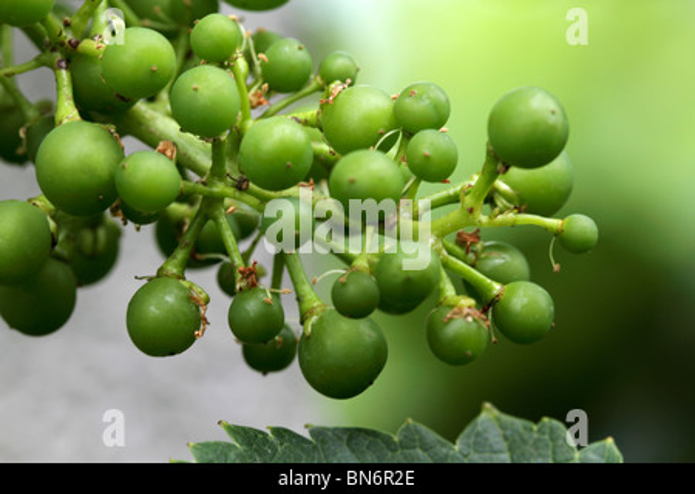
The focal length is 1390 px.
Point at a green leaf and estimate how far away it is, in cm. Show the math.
Position in the image: (408, 445)
Endpoints: (189, 445), (615, 445)
Size in pixels = 615 - 189 = 426 px
True size ≈ 5.6 cm
Distance = focal length * true size / size in pixels = 1390 * 5.6 / 426 = 18.3 cm
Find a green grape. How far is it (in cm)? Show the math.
Position in the image: (79, 167)
Endpoints: (79, 121), (79, 215)
Size in pixels = 215 - 121 = 94 px
True size ≈ 1.1 cm
Distance = focal length * true size / size in pixels = 1390 * 1.1 / 94 = 16.3 cm
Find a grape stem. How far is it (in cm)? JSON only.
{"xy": [243, 98], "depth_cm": 17.8}
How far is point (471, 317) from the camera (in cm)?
16.8
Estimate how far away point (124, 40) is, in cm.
17.1
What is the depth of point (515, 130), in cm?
15.8
